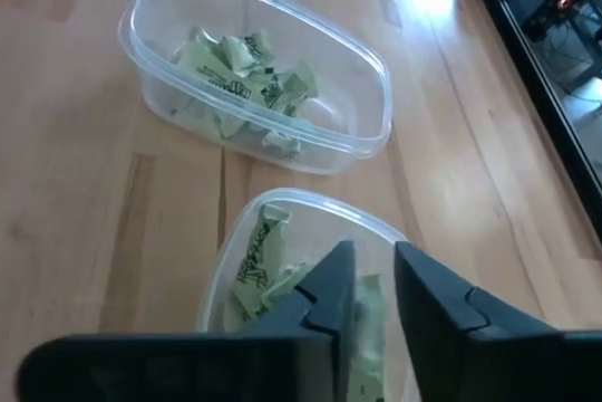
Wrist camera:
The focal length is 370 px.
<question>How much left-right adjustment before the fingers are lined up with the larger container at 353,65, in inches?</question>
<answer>left 0.3</answer>
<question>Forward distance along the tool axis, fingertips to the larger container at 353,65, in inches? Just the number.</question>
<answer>6.7</answer>
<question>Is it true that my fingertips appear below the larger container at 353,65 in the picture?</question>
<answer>yes</answer>
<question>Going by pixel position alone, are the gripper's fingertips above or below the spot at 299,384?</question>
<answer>above</answer>
